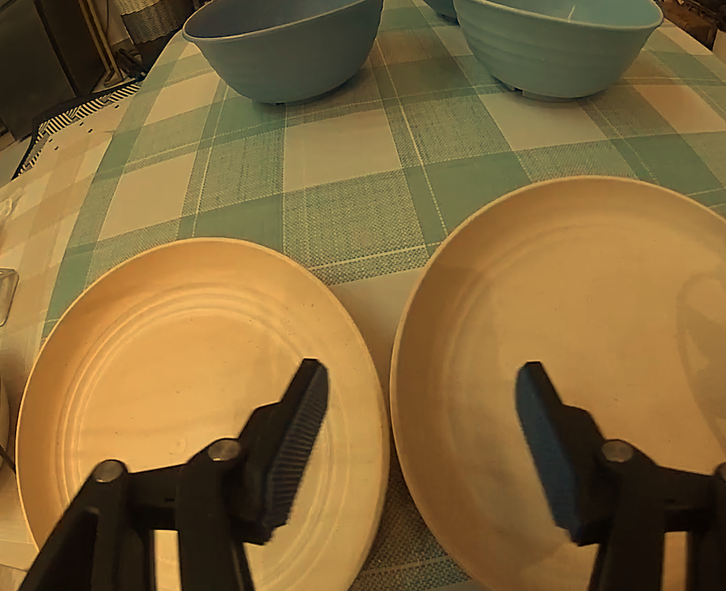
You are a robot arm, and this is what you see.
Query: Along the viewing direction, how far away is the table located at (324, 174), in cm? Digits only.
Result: 30.8
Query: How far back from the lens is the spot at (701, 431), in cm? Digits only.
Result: 15.0
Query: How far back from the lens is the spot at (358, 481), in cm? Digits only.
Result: 16.7
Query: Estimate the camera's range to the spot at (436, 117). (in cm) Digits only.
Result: 33.0
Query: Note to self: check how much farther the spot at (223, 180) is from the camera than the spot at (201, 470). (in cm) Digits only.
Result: 25.2
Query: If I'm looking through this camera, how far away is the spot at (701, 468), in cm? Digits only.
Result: 14.1
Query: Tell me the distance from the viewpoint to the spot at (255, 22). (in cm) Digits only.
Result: 38.3
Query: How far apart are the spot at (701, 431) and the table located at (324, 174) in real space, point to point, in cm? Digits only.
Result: 30.2
